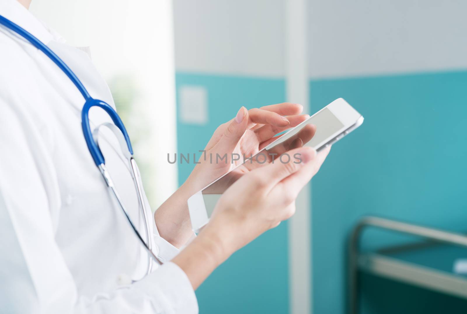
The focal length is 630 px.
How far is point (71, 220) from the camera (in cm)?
52.6
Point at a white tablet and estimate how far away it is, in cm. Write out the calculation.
Pixel: (278, 148)
Edge pixels: (189, 210), (352, 108)
Size in the image = √((352 - 189)² + (210 - 108)²) = 192 px
Actual size ≈ 18.5 cm
Depth = focal length · actual size / size in the image = 630 · 18.5 / 192 = 60.7 cm
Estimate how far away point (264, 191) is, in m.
0.51
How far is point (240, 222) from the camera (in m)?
0.51
